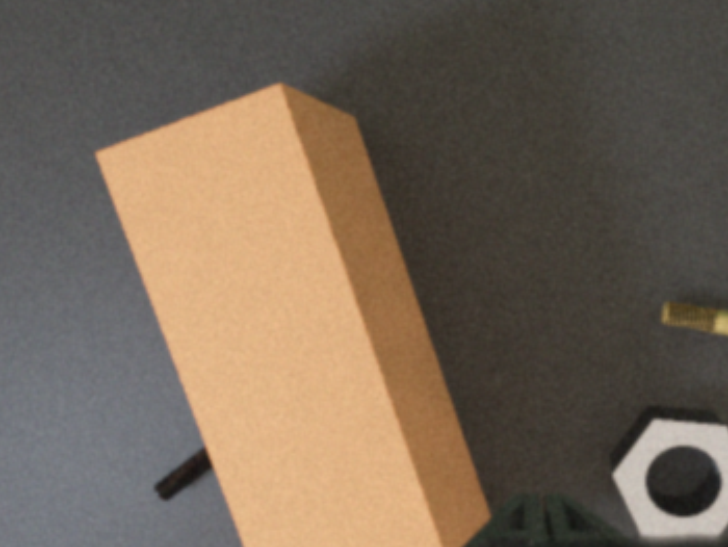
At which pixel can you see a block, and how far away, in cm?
(298, 344), 20.7 cm

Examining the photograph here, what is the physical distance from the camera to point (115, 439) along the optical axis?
304mm

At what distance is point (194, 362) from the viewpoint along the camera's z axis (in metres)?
0.21

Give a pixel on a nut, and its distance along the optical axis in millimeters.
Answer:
(695,504), 243 millimeters

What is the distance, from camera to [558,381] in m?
0.26

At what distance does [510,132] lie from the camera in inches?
10.24

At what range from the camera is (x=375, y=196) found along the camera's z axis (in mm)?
263

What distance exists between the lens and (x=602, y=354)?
25.8 centimetres

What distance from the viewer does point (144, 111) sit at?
0.953ft

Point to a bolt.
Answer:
[726,323]

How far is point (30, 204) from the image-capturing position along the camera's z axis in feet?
1.00
